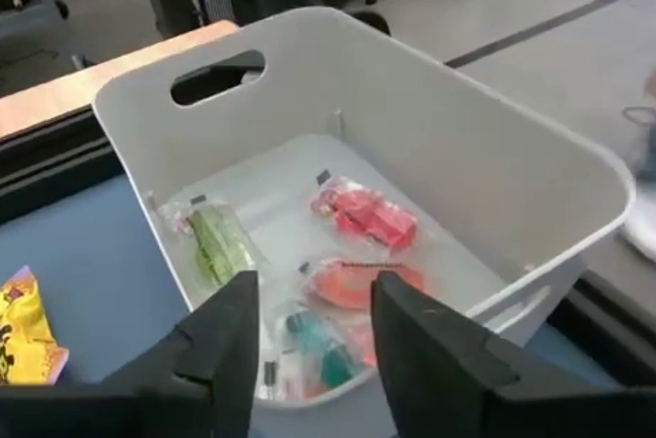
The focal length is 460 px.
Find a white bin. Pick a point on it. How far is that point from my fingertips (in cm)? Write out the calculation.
Where the fingertips would meet: at (320, 290), depth: about 10.9 cm
White bin: at (517, 192), depth: about 17.9 cm
Ahead = object depth - fingertip depth = 17.9 - 10.9 = 7.0 cm
Right of the fingertips: about 8.4 cm
Down from the fingertips: about -2.6 cm
Straight-line distance = sqrt(ahead^2 + right^2 + down^2) = sqrt(7.0^2 + 8.4^2 + (-2.6)^2) = 11.2 cm
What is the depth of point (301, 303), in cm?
20.6
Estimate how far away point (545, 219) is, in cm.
17.1
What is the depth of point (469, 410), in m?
0.063
